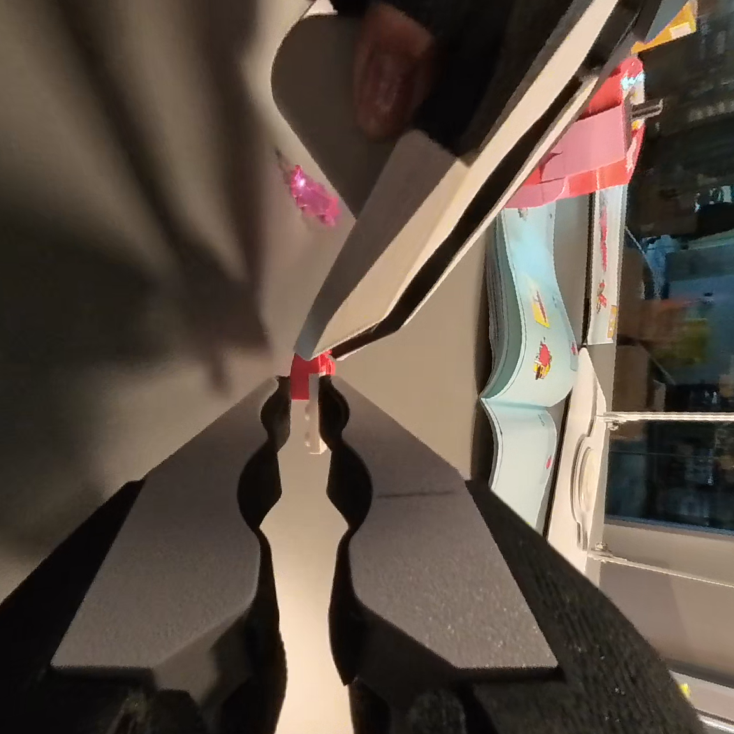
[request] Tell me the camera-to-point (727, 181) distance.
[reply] Roughly 360.0 centimetres from the viewpoint.
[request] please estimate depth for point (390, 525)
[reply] 8.4 centimetres.
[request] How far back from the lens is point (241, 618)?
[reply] About 6.5 centimetres.
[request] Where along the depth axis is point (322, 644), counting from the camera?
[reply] Close to 18.8 centimetres.
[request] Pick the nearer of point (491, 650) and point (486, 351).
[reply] Should be point (491, 650).
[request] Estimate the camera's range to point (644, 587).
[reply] Estimated at 366.8 centimetres.
